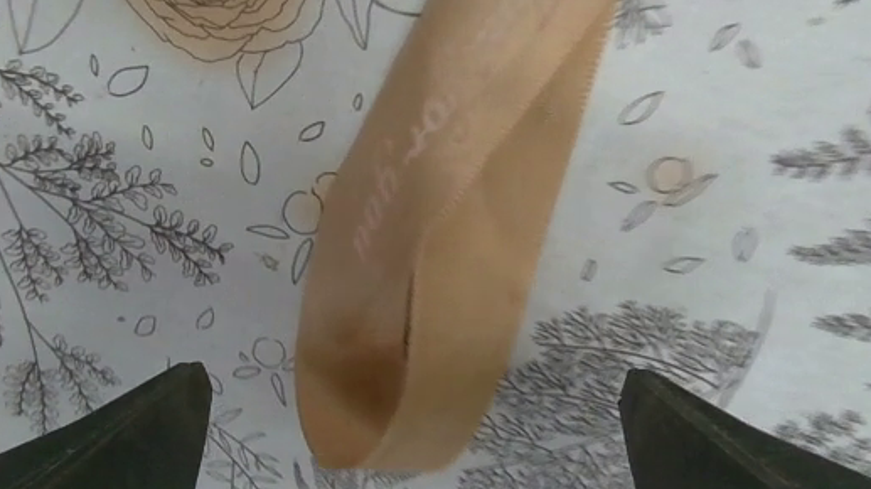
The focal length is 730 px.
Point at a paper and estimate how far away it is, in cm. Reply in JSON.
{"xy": [839, 245], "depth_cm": 13.9}
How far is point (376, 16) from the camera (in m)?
0.129
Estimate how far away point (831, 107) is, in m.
0.128
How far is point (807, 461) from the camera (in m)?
0.095
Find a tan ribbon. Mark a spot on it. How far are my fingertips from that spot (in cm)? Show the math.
Where the fingertips would meet: at (419, 379), depth: about 14.9 cm
Tan ribbon: at (443, 194), depth: about 13.5 cm
Ahead = object depth - fingertip depth = 13.5 - 14.9 = -1.4 cm
Right of the fingertips: about 0.5 cm
Down from the fingertips: about -3.6 cm
Straight-line distance = sqrt(ahead^2 + right^2 + down^2) = sqrt((-1.4)^2 + 0.5^2 + (-3.6)^2) = 3.9 cm
